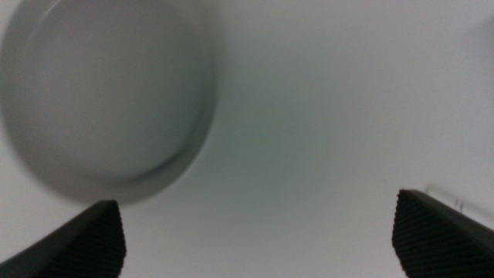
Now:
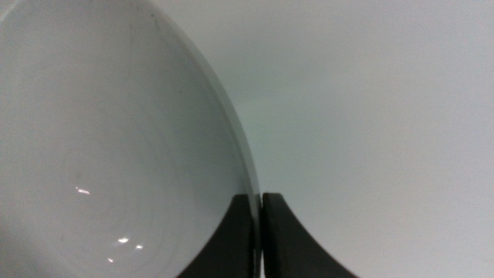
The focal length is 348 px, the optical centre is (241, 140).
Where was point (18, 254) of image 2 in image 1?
out of view
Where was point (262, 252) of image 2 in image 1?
on the gripper
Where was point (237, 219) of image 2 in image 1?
on the gripper
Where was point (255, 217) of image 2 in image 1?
on the gripper
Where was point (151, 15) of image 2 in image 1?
out of view
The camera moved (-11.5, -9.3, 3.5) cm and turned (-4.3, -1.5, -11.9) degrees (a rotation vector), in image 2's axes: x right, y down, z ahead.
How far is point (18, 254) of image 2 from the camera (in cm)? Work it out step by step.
Match in image 1: out of view, so can't triangulate
Estimated depth ~ 21.1 cm
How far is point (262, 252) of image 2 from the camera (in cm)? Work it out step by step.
Match in image 1: it moves with the camera, so can't triangulate
Estimated depth ~ 10.6 cm
